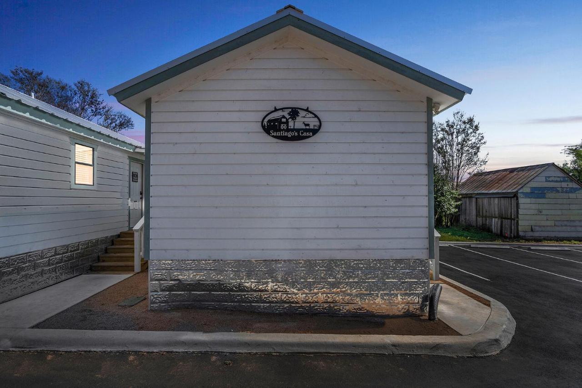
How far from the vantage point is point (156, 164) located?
5.02 metres

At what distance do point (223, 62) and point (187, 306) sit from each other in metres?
4.17

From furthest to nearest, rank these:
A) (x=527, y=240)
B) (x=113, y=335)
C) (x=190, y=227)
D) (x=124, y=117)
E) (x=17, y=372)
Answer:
1. (x=124, y=117)
2. (x=527, y=240)
3. (x=190, y=227)
4. (x=113, y=335)
5. (x=17, y=372)

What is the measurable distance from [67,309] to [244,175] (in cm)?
388

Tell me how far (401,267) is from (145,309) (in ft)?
14.4

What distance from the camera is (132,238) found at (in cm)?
926

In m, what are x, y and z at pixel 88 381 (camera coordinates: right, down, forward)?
(-2.22, 2.06, 3.30)

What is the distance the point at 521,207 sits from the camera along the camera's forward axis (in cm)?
1566

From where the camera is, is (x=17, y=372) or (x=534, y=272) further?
(x=534, y=272)

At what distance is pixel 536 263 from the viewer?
1056cm

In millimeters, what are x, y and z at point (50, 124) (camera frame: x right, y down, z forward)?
(-5337, -1545, 6680)

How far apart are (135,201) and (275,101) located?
25.6 ft

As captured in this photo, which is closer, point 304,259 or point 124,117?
point 304,259

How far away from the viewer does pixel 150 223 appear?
5.01 m

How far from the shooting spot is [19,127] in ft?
19.9

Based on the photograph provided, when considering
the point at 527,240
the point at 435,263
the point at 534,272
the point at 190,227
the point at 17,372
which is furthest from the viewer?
the point at 527,240

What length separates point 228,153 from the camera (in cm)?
504

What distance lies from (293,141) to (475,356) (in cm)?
397

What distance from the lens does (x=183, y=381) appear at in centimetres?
330

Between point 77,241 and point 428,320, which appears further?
point 77,241

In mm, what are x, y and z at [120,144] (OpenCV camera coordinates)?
(-5194, -1494, 9148)

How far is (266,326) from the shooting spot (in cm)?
450

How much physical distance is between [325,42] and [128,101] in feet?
11.0
